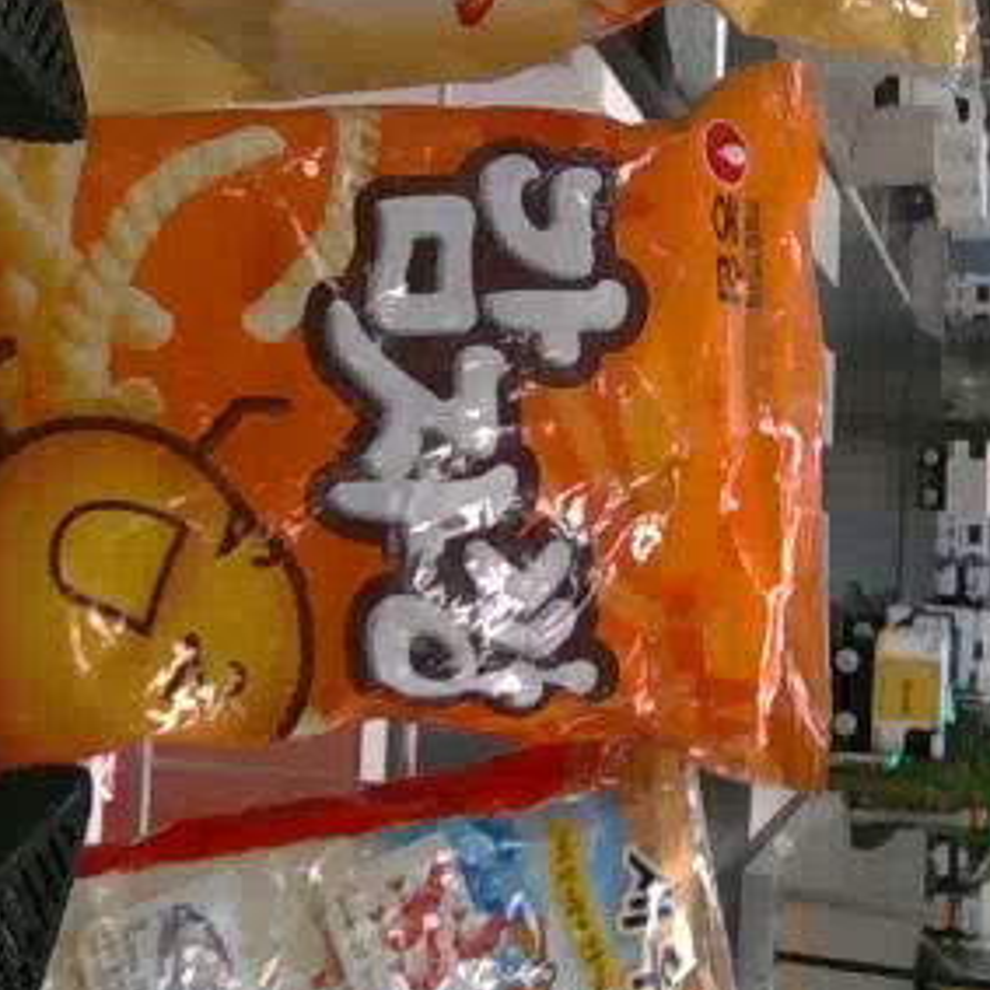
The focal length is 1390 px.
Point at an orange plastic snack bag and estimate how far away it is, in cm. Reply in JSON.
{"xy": [236, 428], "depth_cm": 28.1}
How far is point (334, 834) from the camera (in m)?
0.306
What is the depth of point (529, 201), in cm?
29.3
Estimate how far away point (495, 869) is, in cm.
31.2
